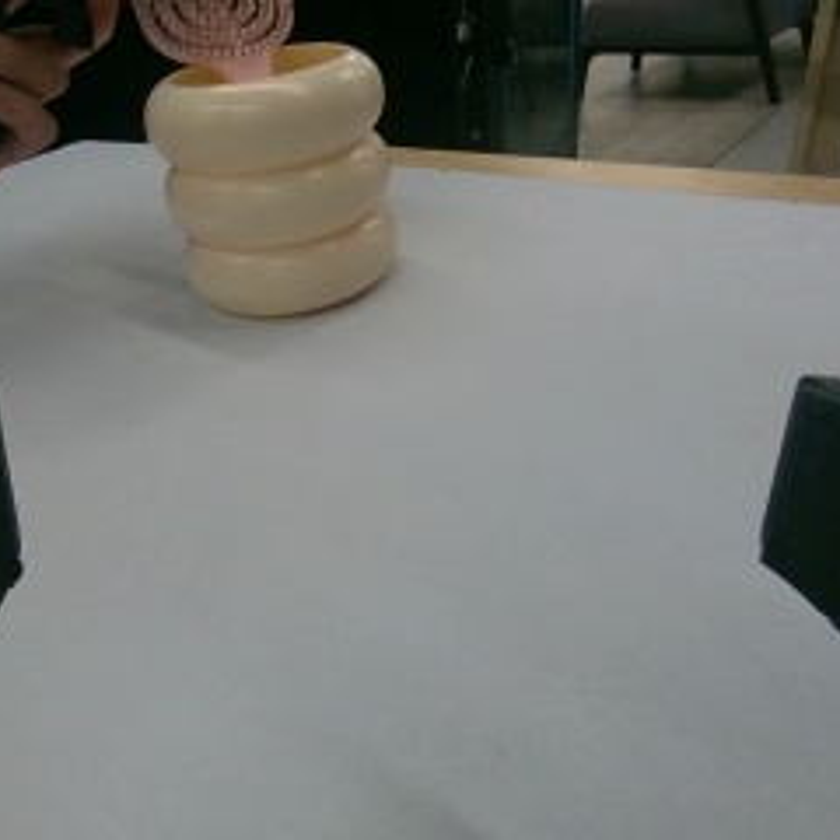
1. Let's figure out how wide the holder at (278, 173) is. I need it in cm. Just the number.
9.8
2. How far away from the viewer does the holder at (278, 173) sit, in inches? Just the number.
12.1
